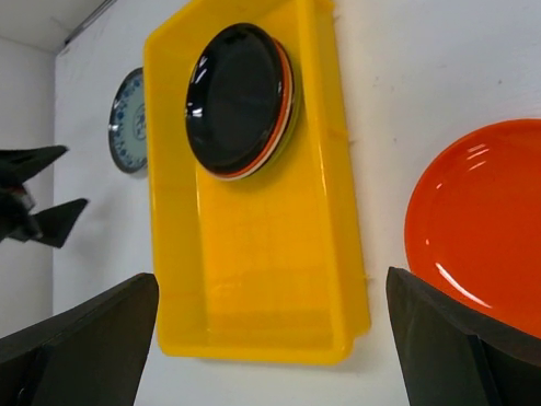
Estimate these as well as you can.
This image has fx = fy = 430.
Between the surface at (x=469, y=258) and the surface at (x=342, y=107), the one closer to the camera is the surface at (x=469, y=258).
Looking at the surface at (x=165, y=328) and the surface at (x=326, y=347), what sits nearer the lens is the surface at (x=326, y=347).
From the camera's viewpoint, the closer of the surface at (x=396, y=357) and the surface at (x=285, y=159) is the surface at (x=396, y=357).
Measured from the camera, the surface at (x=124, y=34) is 27.7 in away.
